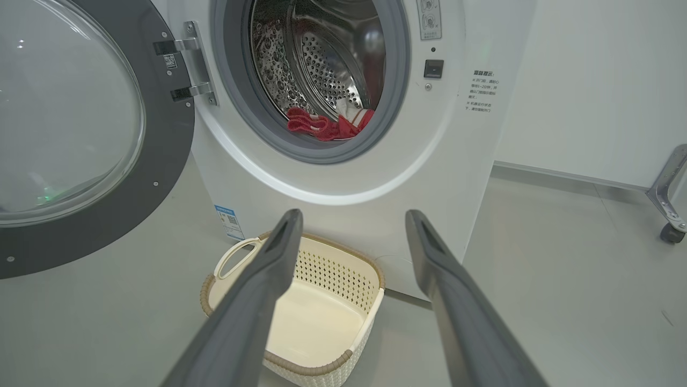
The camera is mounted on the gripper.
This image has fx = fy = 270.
**How far into the scene is the spot at pixel (52, 330), counting from the camera? In centimeters, please.**
approx. 49 centimeters

**Depth estimate for the spot at pixel (201, 126), please. In centimeters, please.**
approx. 48 centimeters

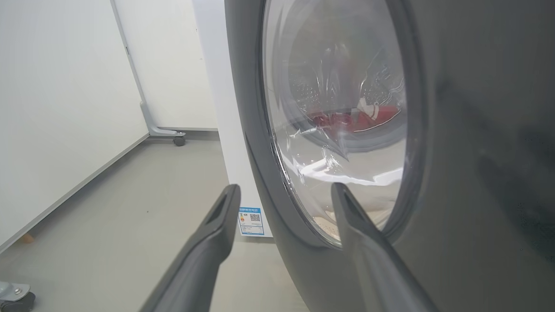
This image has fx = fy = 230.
**How far into the scene is the spot at pixel (211, 158), counting from the camera? In centimeters, please.**
approx. 102 centimeters

**Depth estimate for the spot at pixel (159, 163), please. In centimeters, please.**
approx. 100 centimeters

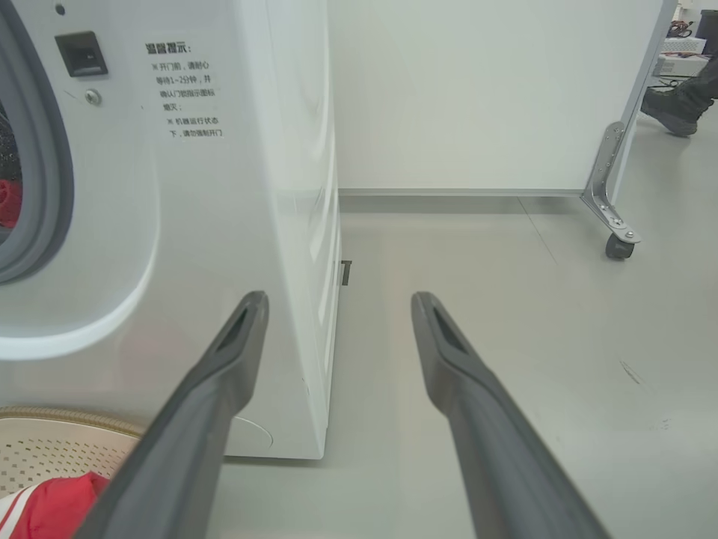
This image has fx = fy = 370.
**How far into the scene is the spot at pixel (243, 480), counting from the camera? In centimeters, please.**
approx. 42 centimeters

**Depth estimate for the spot at pixel (409, 357), please. In centimeters, please.**
approx. 56 centimeters

